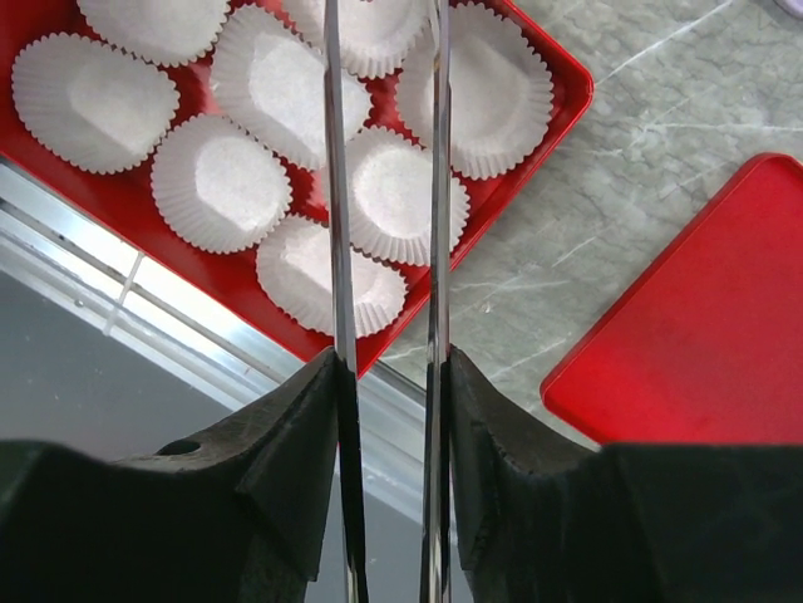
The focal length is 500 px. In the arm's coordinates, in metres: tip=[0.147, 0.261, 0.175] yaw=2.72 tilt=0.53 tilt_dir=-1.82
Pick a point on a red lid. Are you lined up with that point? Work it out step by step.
Red lid: pixel (693, 358)
Spot straight below the gripper: (430, 241)
Offset right in the image ≈ 0.170 m
Offset up in the image ≈ -0.075 m
Image right, in the arm's axes = (cos(yaw), sin(yaw)) = (cos(2.72), sin(2.72)) = (-0.912, 0.409)
Image up, in the arm's axes = (-sin(yaw), cos(yaw)) = (-0.409, -0.912)
Move = offset right × image right + offset up × image up = 0.170 × (-0.912, 0.409) + (-0.075) × (-0.409, -0.912) = (-0.124, 0.138) m
Goal = tip + move = (0.147, 0.261) + (-0.124, 0.138) = (0.023, 0.399) m
Length of the move = √((-0.124)² + 0.138²) = 0.186 m
Lined up (within 0.02 m)? 0.186 ≥ 0.02, so no
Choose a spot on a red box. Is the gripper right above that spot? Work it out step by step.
Red box: pixel (118, 201)
Spot straight below the gripper: (430, 241)
Offset right in the image ≈ -0.175 m
Offset up in the image ≈ 0.026 m
Image right, in the arm's axes = (cos(yaw), sin(yaw)) = (cos(2.72), sin(2.72)) = (-0.912, 0.409)
Image up, in the arm's axes = (-sin(yaw), cos(yaw)) = (-0.409, -0.912)
Move = offset right × image right + offset up × image up = -0.175 × (-0.912, 0.409) + 0.026 × (-0.409, -0.912) = (0.149, -0.095) m
Goal = tip + move = (0.147, 0.261) + (0.149, -0.095) = (0.296, 0.166) m
Length of the move = √(0.149² + (-0.095)²) = 0.177 m
Lined up (within 0.02 m)? 0.177 ≥ 0.02, so no
